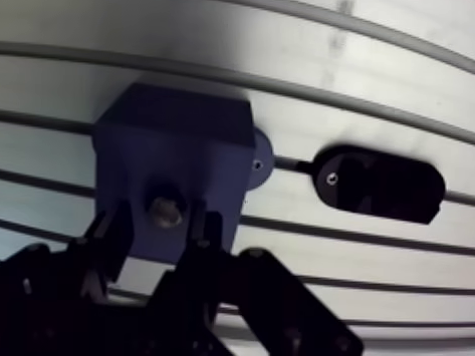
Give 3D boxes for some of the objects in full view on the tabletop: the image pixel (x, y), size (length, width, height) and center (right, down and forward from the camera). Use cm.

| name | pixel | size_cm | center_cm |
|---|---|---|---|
| black plastic part | [357, 180] | [10.0, 4.1, 3.1] | [9.8, 0.5, 24.6] |

